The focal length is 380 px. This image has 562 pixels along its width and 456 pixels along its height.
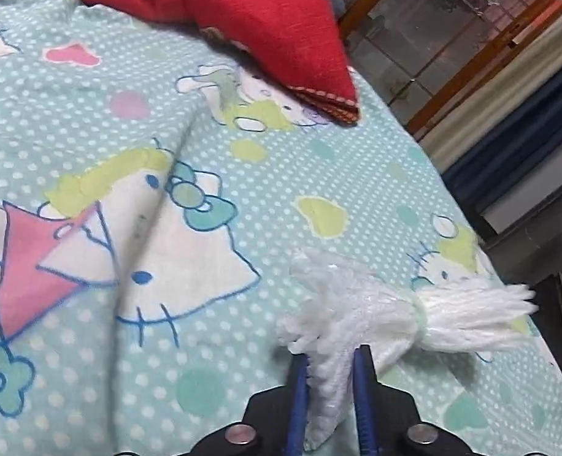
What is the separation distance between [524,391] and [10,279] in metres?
0.286

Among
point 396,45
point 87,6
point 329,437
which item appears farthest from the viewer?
point 396,45

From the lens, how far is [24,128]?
120 mm

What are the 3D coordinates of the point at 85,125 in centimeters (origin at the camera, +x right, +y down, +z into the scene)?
(-8.3, -4.5, 14.1)

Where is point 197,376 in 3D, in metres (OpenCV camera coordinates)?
(-0.026, 0.044, 0.105)

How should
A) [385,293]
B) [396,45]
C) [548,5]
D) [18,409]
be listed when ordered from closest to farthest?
[18,409] → [385,293] → [548,5] → [396,45]

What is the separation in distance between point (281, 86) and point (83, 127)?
0.565 ft

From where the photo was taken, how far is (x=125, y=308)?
0.349 ft

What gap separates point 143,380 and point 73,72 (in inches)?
5.94

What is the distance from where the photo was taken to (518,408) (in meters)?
0.187

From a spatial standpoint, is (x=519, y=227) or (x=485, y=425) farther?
(x=519, y=227)

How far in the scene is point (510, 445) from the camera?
158 millimetres

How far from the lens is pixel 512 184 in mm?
1737

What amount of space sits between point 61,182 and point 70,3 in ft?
0.528

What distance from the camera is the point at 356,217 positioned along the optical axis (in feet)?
0.701

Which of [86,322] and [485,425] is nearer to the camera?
[86,322]

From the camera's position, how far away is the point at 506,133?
162.8cm

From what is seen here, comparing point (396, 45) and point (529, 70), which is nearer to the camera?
point (529, 70)

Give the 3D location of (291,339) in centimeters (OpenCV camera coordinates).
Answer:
(0.3, 3.7, 12.1)

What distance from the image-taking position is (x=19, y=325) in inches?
2.98

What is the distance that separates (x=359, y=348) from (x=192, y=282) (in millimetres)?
60

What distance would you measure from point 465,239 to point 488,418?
147 mm

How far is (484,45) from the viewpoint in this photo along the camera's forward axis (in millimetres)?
1784
